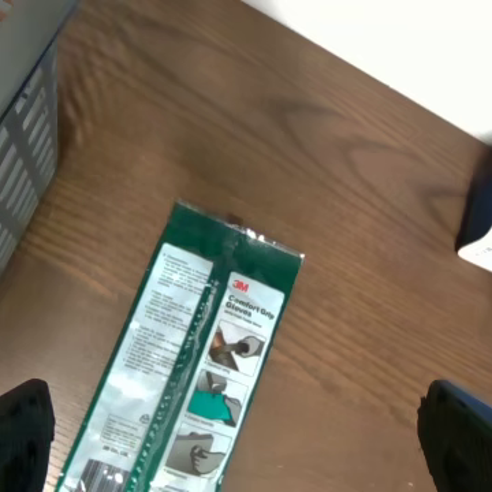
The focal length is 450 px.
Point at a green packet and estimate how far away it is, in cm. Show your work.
Location: (172, 398)
Endpoints: (116, 344), (252, 400)
Size in pixels = √((252 − 116)² + (400 − 344)²) = 147 px
Actual size ≈ 13.6 cm
Distance from the camera = focal length × actual size ÷ size in pixels = 450 × 13.6 ÷ 147 = 41.6 cm
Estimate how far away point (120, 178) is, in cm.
43.1
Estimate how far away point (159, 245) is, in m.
0.427
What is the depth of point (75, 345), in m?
0.397
